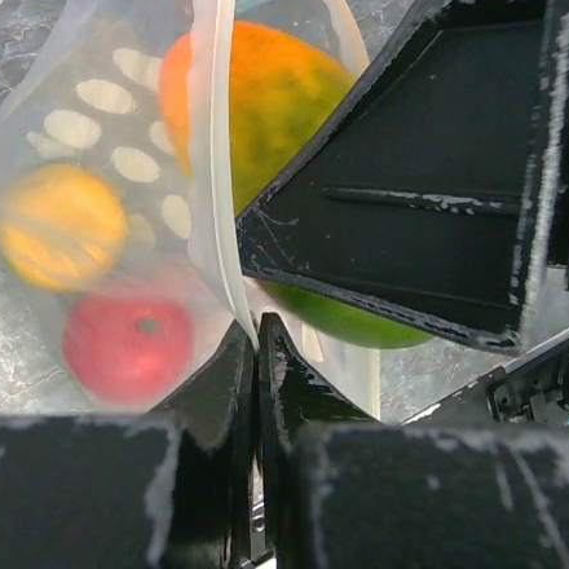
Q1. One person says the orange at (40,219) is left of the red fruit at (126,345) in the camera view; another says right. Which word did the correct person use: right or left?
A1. left

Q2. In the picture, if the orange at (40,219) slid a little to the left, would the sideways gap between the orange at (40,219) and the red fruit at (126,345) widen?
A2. yes

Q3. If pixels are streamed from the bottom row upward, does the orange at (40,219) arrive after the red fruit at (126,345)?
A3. yes

